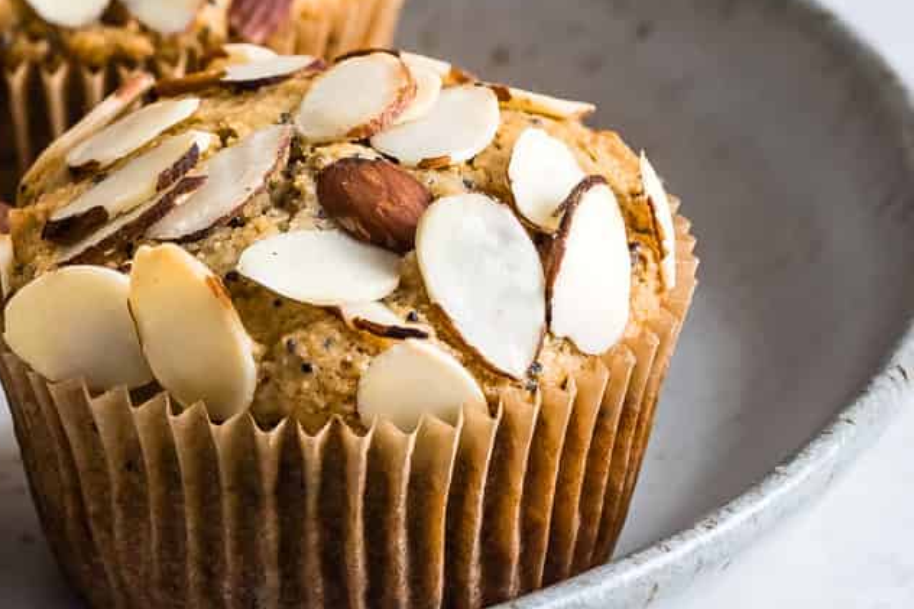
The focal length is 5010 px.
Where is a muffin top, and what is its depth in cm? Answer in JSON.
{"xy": [334, 242], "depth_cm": 50.9}
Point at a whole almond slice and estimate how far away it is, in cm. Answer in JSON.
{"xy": [485, 279], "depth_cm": 50.8}
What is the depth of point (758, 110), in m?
0.605
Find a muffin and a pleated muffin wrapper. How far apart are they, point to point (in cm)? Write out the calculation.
Muffin: at (329, 345), depth ~ 50.3 cm
Pleated muffin wrapper: at (331, 498), depth ~ 50.5 cm
Difference across the image ~ 1.5 cm
Depth difference = 50.5 - 50.3 = 0.2 cm
Straight-line distance = sqrt(difference across the image**2 + depth difference**2) = sqrt(1.5**2 + 0.2**2) = 1.5 cm
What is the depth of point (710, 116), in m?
0.610
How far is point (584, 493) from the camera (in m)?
0.522
